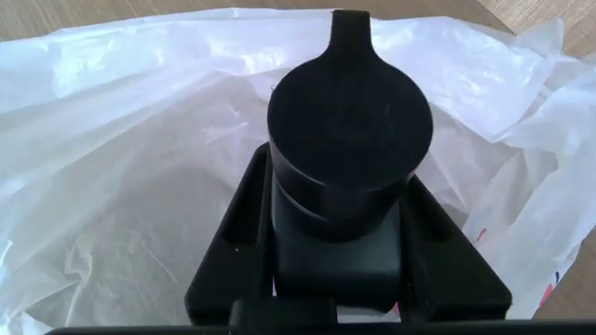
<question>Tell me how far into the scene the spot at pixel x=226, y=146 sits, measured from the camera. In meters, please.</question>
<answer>0.228 meters</answer>
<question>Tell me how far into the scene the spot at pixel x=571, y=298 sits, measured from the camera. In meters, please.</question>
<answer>0.222 meters</answer>
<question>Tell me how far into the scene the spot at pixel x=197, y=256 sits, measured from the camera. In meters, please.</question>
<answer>0.211 meters</answer>
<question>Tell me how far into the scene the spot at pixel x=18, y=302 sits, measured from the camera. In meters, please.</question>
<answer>0.195 meters</answer>
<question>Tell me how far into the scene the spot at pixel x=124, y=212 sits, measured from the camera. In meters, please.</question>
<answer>0.208 meters</answer>
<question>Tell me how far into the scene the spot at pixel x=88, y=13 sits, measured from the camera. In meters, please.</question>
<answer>0.216 meters</answer>
